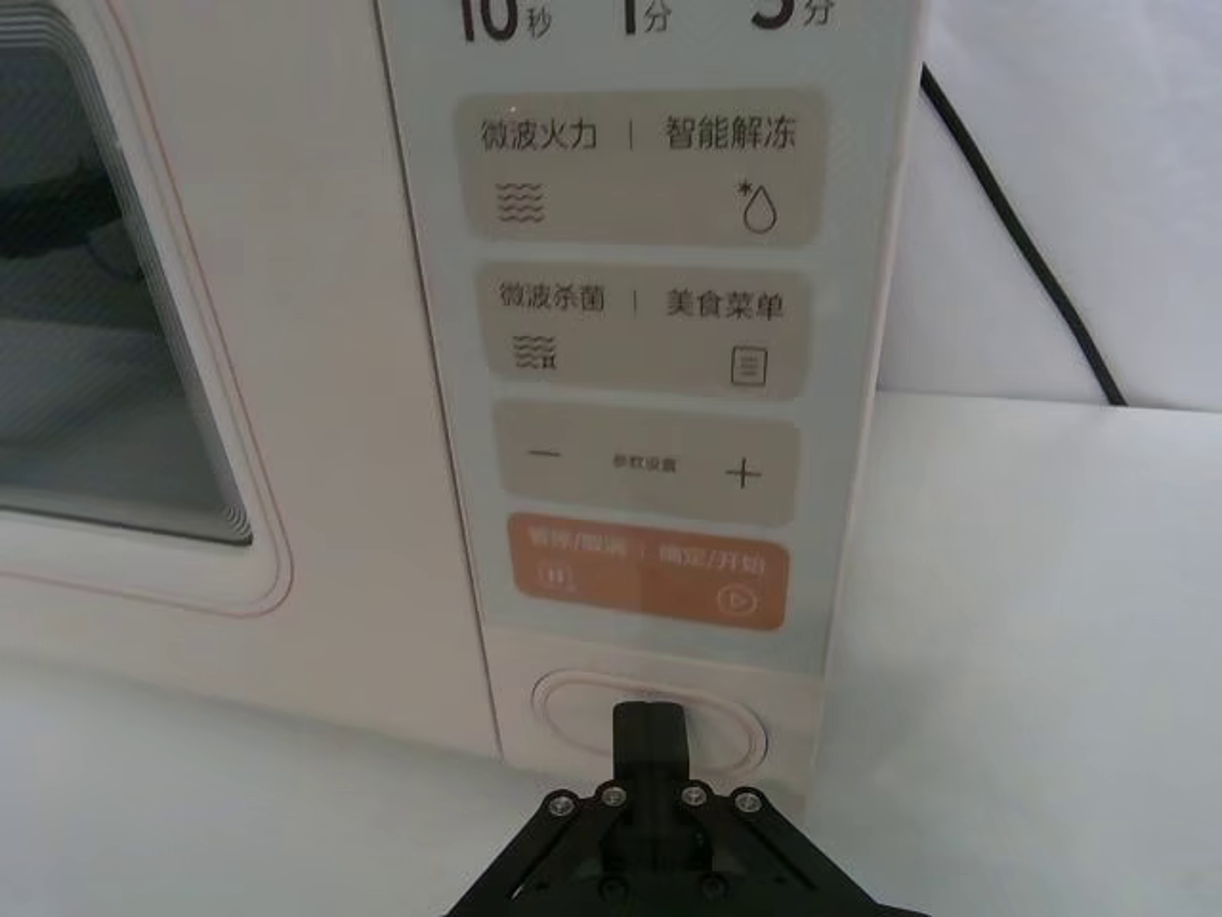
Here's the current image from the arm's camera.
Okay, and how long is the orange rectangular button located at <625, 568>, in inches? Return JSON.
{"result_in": 2.3}
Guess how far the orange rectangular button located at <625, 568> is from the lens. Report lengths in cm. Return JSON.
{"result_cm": 15.7}
